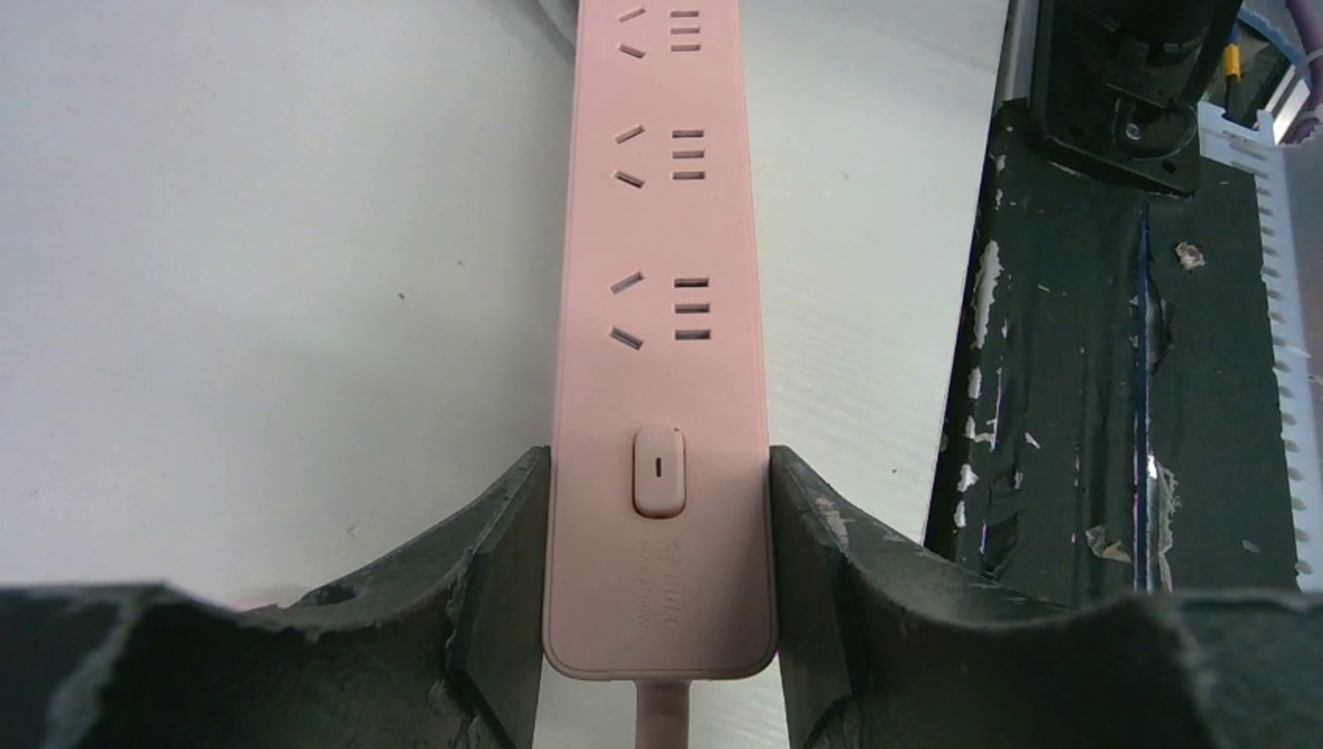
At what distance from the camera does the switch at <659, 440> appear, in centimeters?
The depth is 13.3 cm.
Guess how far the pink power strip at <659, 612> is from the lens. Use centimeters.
I'd estimate 11.9 cm.
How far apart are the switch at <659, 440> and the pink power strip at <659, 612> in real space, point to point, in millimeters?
roughly 32 mm
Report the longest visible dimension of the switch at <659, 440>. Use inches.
Best guess, 0.7 in.
